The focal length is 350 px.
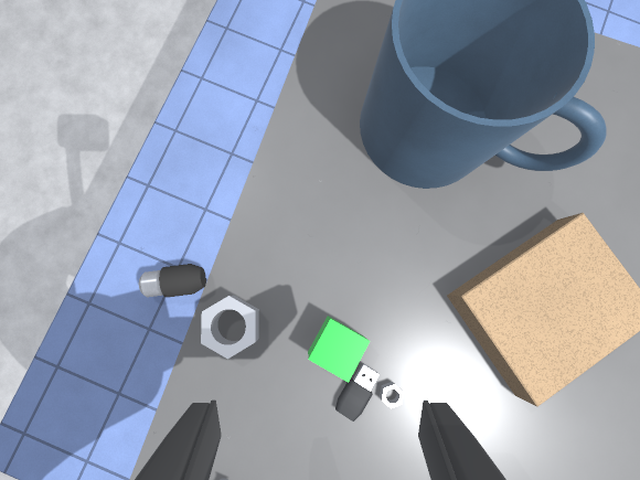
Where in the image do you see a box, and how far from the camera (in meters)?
(553, 308), 0.212 meters

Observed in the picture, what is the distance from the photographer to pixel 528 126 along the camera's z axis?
0.517 ft

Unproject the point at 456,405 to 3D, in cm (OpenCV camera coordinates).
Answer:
(8.7, 10.5, 22.4)

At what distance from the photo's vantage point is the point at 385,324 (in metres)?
0.230

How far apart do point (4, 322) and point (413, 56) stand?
117.9cm

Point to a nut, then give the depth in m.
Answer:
[396, 400], 0.219 m

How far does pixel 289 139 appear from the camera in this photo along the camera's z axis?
9.64 inches

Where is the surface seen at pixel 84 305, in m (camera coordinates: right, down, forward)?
(-0.152, 0.042, 0.224)

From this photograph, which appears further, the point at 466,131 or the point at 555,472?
the point at 555,472

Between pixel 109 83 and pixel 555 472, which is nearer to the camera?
pixel 555 472

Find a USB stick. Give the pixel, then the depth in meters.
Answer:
(356, 393), 0.216 meters

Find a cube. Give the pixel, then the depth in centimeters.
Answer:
[338, 349], 20.1 centimeters

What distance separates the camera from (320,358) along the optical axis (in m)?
0.200

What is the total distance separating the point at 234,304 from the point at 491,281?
15.5cm

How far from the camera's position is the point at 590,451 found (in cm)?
22.4

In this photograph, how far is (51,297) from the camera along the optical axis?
934mm

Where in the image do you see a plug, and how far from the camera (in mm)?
(173, 280), 209 mm

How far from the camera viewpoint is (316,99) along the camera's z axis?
250 mm

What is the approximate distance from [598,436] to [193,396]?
257 mm

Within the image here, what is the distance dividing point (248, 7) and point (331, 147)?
0.402 feet

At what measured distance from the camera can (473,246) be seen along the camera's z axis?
0.239 meters

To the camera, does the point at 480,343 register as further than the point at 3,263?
No

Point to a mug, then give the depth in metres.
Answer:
(480, 74), 0.237 metres
